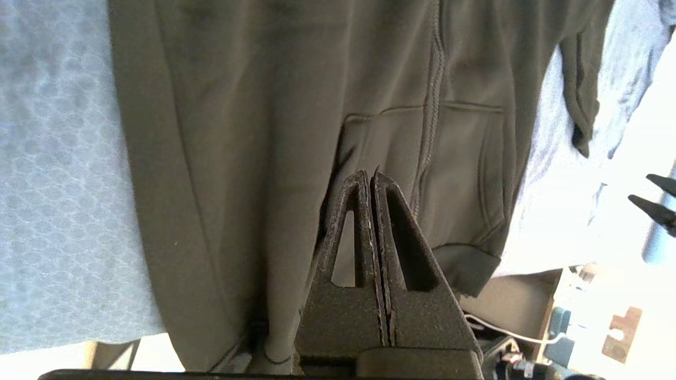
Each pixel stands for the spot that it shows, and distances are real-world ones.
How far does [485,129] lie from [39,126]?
339 mm

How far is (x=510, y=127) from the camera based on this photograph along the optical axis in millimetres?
355

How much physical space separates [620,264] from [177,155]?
179.6 centimetres

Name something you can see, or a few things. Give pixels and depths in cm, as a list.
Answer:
- garment [237,132]: 18.3 cm

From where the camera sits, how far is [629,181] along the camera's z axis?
1.109 meters

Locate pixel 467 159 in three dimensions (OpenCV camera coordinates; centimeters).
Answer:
(13.4, -3.7, 34.5)

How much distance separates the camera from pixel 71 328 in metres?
0.191

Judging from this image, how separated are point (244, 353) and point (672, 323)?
178.3cm

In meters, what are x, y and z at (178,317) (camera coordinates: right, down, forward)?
(-0.092, 0.073, 0.206)

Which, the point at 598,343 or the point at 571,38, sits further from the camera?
the point at 598,343

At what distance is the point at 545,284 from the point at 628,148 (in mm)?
566

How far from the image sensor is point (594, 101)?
64.8cm

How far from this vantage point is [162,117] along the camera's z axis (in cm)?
15.6

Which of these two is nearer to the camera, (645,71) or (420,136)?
(420,136)

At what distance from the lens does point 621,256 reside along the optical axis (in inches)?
55.37

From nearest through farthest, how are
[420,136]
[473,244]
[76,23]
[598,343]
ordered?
[76,23] → [420,136] → [473,244] → [598,343]

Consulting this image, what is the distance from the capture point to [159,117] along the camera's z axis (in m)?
0.155

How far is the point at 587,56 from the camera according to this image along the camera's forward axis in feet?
1.839
